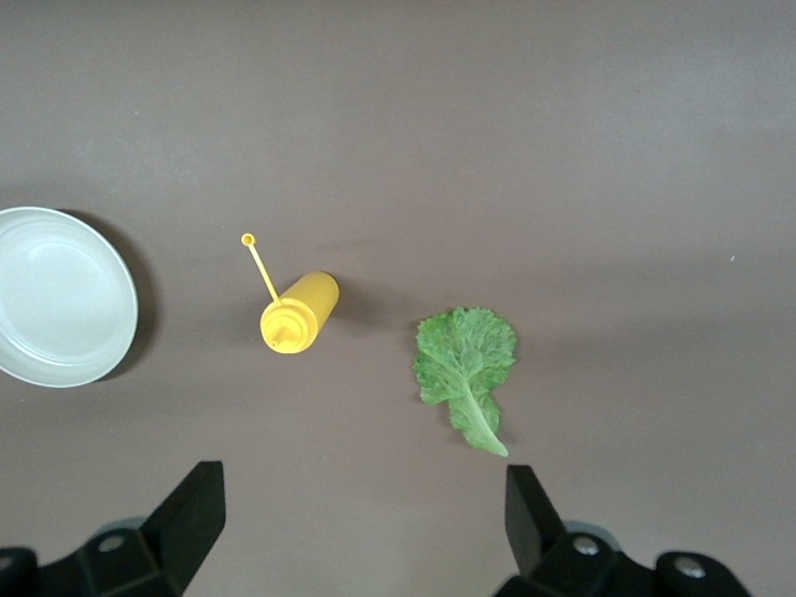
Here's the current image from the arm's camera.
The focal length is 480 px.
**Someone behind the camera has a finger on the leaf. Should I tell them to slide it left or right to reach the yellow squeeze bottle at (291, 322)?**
left

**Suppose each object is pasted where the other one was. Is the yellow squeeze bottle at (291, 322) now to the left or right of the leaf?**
right

